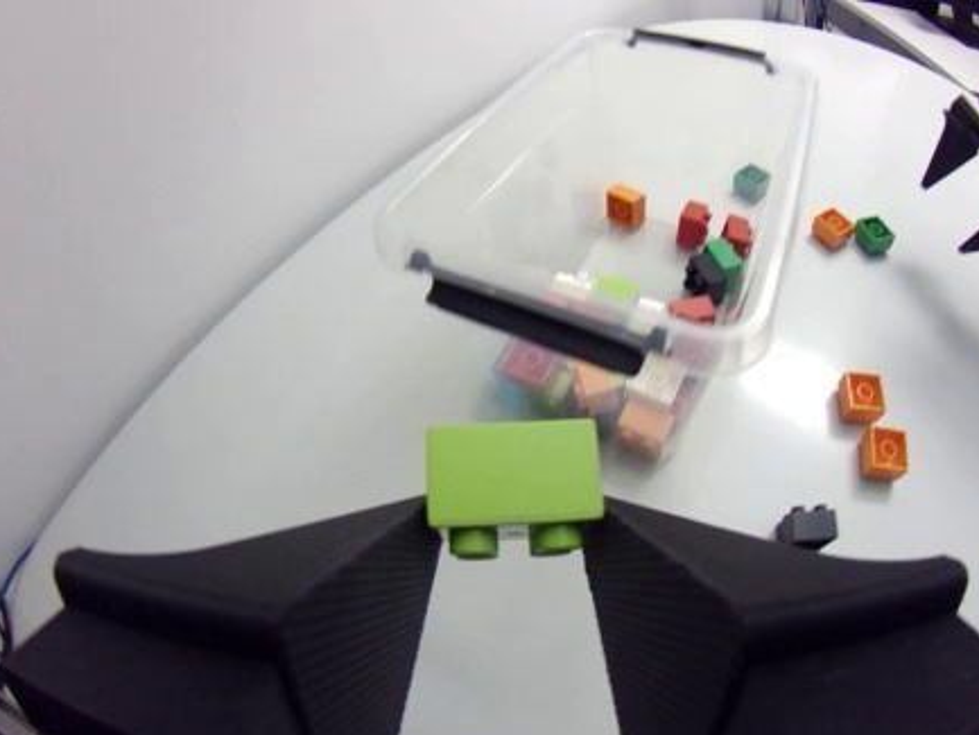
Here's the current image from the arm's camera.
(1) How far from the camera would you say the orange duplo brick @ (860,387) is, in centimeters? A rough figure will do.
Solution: 31
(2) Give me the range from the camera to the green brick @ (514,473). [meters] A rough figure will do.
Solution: 0.10
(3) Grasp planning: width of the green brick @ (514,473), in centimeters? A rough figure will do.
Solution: 2
